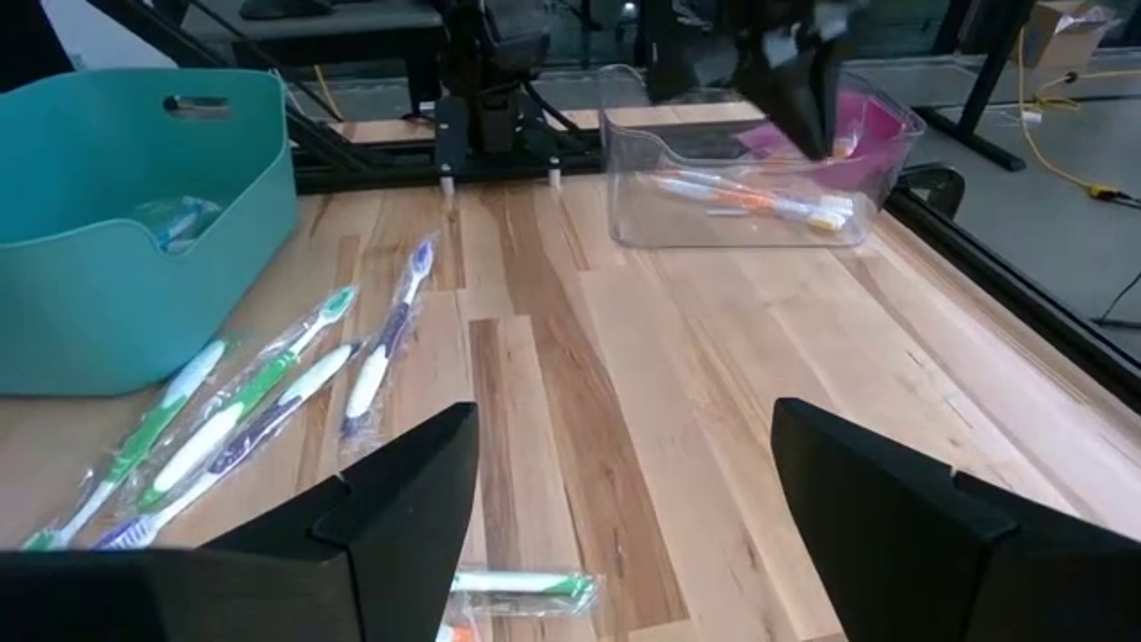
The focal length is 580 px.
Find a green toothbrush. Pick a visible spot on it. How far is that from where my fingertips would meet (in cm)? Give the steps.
Where the fingertips would meet: pixel (637, 418), depth: about 10.9 cm
Green toothbrush: pixel (207, 439), depth: about 31.9 cm
Forward = object depth - fingertip depth = 31.9 - 10.9 = 21.0 cm
Right of the fingertips: about -21.9 cm
Down from the fingertips: about 4.8 cm
Total distance = sqrt(forward^2 + right^2 + down^2) = sqrt(21.0^2 + (-21.9)^2 + 4.8^2) = 30.7 cm
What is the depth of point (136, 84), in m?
0.47
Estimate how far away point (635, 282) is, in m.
0.46
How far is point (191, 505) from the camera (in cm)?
29.4
